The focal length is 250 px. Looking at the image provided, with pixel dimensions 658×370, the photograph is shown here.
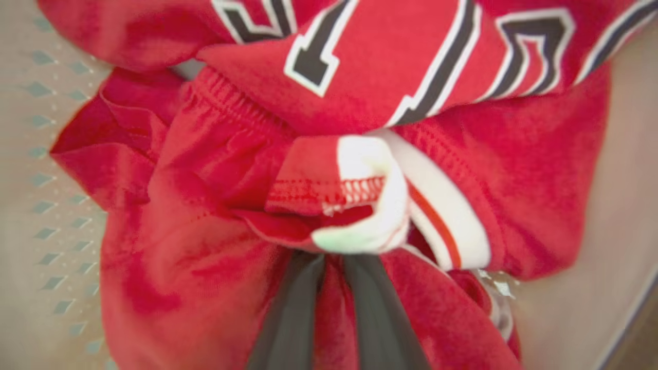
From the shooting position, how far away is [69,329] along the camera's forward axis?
4.55 inches

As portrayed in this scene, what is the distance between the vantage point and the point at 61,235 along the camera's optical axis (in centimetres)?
11.5

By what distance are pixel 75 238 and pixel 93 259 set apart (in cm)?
1.6

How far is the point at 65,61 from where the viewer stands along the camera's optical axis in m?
0.102

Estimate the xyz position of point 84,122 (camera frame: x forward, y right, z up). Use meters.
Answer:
(0.114, -0.117, 0.035)

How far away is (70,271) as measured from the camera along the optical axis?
120mm

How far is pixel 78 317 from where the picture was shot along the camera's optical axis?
121 millimetres

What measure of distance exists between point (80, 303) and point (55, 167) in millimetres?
71

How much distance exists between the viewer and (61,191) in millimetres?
113

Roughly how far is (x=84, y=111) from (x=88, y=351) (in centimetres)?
11.9

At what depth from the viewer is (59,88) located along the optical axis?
104 mm

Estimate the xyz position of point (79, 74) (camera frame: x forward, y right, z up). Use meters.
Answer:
(0.109, -0.117, 0.057)

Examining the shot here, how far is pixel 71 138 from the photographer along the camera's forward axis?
0.112 metres

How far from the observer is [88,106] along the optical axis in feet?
0.377

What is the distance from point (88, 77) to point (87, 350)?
0.135 metres

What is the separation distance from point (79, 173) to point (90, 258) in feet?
0.154

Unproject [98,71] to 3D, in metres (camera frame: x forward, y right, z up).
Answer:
(0.117, -0.114, 0.062)
